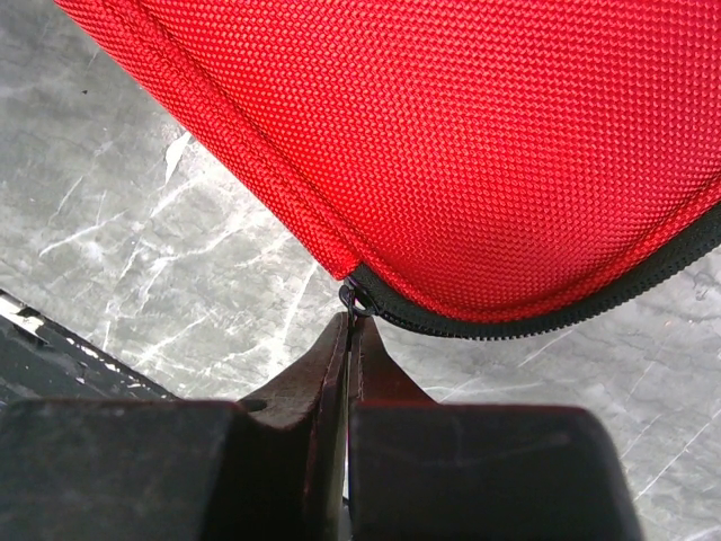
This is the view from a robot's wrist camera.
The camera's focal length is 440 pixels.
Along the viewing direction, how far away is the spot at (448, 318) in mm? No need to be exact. 160 mm
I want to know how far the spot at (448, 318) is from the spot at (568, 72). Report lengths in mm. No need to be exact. 87 mm
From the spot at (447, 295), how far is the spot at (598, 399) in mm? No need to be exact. 119 mm
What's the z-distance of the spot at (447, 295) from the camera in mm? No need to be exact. 156 mm
